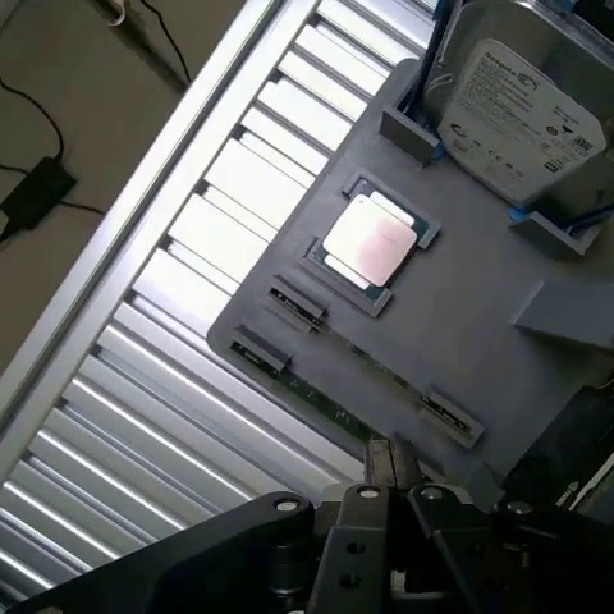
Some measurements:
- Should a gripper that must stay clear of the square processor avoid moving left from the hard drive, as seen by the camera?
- Yes.
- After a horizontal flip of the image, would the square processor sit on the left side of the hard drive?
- No.
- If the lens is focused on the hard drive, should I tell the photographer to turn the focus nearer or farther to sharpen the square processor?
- Farther.
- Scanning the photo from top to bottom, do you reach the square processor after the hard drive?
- Yes.
